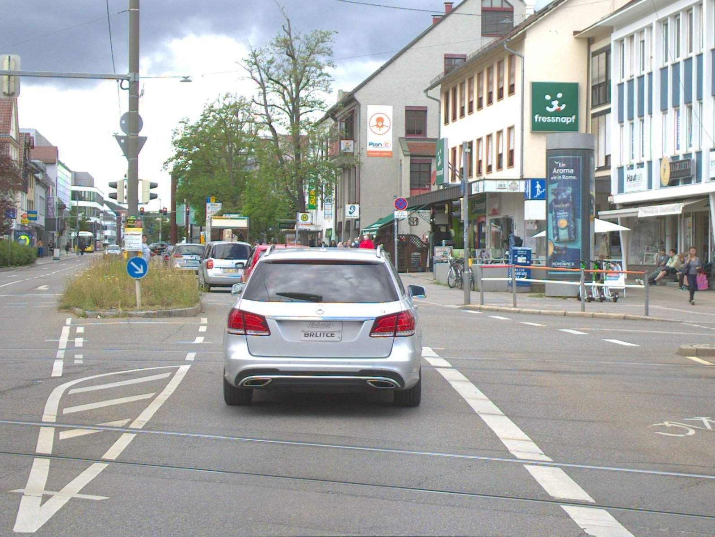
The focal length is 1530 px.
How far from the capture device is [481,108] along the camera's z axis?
7312 centimetres

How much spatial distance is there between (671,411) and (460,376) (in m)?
3.71

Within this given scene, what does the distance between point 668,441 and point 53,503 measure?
539 cm

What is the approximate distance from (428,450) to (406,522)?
3084 mm

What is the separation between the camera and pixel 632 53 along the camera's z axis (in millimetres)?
58489

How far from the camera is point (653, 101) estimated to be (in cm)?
5572

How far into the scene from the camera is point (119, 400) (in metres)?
15.2

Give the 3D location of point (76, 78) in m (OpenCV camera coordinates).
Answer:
(-6.84, -4.60, 37.34)

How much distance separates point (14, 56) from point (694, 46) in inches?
949

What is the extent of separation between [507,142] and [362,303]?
54.7 m

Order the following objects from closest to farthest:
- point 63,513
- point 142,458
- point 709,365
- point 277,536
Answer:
point 277,536 < point 63,513 < point 142,458 < point 709,365

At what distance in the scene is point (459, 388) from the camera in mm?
16493

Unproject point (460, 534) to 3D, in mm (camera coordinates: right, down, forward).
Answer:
(563, 1440, 8373)

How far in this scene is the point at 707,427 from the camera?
43.9 ft

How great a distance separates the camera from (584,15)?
6189 cm

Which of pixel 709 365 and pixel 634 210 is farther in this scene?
pixel 634 210

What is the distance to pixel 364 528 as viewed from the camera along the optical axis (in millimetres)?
8454

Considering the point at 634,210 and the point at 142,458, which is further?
the point at 634,210

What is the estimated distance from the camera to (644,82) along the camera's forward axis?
56764 mm

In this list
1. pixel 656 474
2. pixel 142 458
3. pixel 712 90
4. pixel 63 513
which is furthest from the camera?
pixel 712 90

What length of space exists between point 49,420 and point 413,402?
3245 mm

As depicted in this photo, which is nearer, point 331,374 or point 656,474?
point 656,474

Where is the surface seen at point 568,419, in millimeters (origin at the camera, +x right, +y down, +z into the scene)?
(1918, 1360, 13917)
